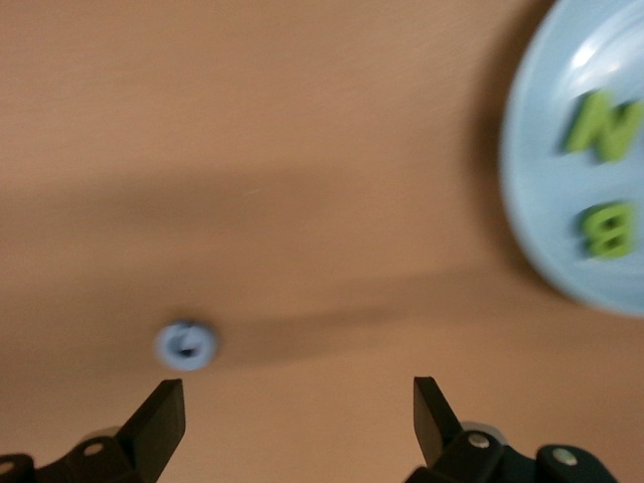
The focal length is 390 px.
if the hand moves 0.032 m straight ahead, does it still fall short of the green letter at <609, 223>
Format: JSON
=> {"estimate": true}
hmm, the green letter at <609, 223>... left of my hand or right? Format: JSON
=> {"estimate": "right"}
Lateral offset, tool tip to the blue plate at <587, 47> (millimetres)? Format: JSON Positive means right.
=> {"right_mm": 142}
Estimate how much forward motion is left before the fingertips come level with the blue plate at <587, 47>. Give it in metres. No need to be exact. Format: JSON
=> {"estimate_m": 0.04}
